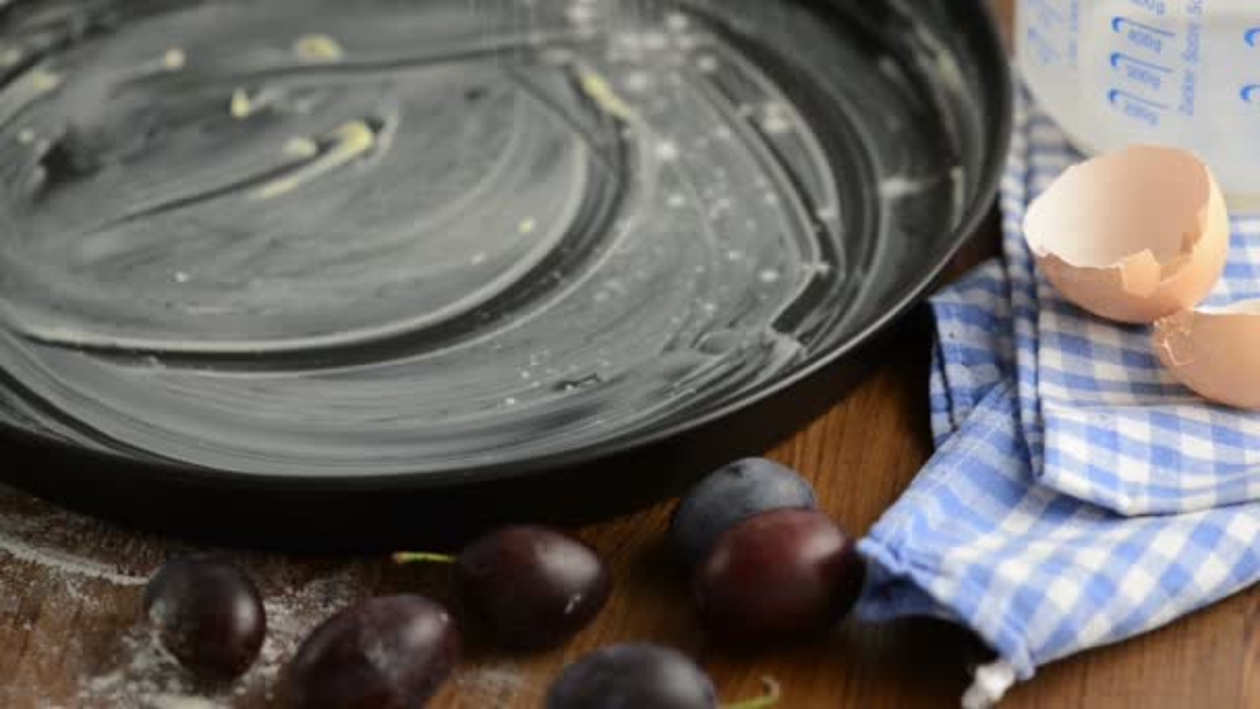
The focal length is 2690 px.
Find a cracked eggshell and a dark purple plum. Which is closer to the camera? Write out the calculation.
Cracked eggshell: at (1132, 233), depth ≈ 65.3 cm
Dark purple plum: at (778, 579), depth ≈ 55.7 cm
Depths: 55.7 < 65.3
Answer: dark purple plum
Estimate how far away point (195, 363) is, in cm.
66.3
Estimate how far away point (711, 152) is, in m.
0.74
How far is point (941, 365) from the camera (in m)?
0.64
